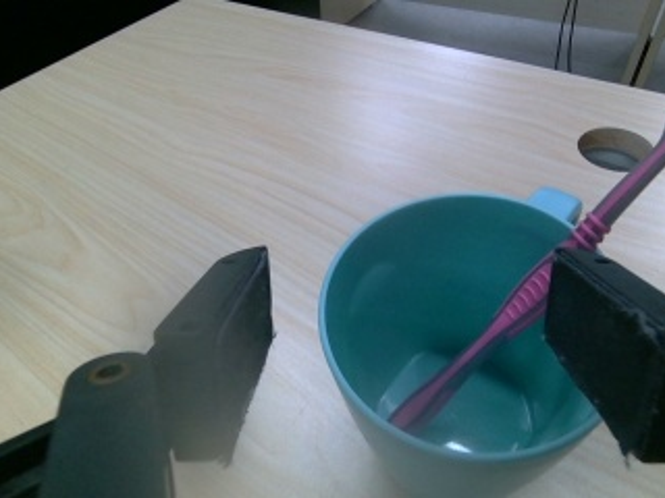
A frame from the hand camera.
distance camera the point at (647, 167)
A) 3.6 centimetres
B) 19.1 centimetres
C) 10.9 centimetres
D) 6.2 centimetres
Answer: C
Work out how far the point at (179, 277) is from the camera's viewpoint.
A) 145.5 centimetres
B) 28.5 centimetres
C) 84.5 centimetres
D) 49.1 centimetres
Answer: B
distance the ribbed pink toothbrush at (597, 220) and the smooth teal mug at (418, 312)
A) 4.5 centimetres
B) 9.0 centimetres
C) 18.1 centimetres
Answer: B
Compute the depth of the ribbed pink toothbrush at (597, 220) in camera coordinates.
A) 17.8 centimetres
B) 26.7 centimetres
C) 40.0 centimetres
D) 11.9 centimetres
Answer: D
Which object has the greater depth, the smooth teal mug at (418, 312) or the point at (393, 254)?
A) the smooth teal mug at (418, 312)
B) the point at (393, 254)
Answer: A
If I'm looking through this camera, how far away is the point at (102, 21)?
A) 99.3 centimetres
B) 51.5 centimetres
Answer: A
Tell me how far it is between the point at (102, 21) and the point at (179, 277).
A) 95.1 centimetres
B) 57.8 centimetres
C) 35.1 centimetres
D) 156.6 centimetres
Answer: A
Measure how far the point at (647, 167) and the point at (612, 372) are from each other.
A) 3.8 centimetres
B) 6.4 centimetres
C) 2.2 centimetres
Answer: B
